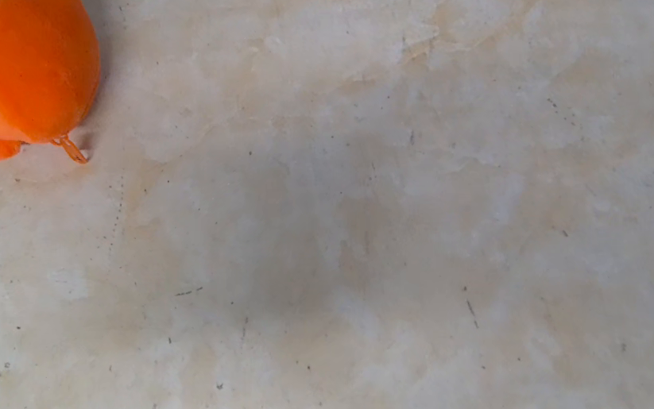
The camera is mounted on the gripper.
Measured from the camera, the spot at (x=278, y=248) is 24.4 cm away.
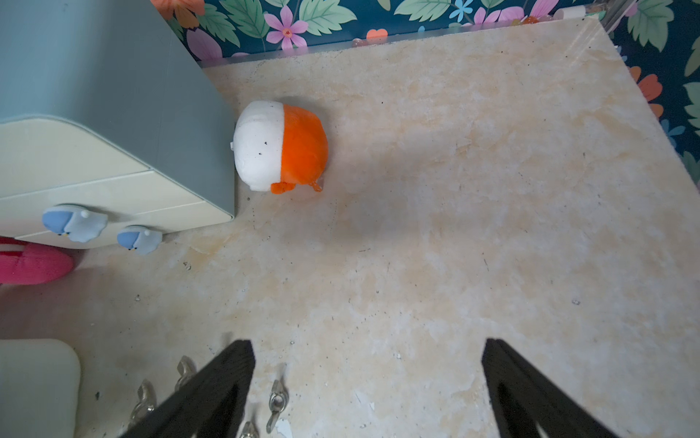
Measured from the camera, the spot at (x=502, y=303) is 23.8 cm away.
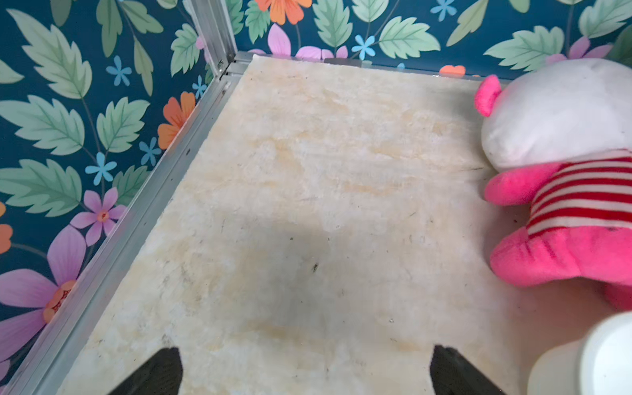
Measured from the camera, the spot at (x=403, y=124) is 31.0 cm away.
